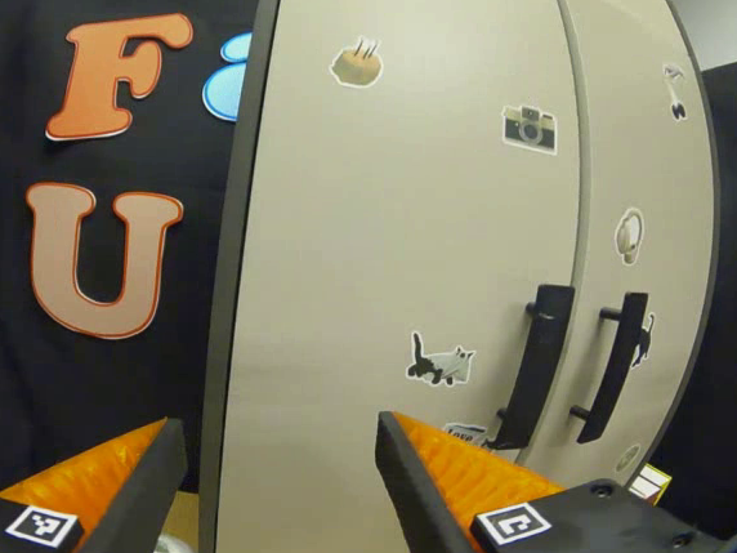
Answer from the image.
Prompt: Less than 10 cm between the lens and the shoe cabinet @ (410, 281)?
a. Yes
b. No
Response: b

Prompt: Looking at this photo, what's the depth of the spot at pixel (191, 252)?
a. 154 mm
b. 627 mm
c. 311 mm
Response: b

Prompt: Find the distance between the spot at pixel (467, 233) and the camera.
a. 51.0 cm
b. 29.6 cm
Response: b

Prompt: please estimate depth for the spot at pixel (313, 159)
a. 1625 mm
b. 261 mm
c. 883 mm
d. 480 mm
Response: b

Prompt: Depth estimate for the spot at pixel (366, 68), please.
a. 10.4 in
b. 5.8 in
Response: a

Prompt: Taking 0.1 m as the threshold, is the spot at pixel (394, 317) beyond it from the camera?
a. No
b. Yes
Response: b

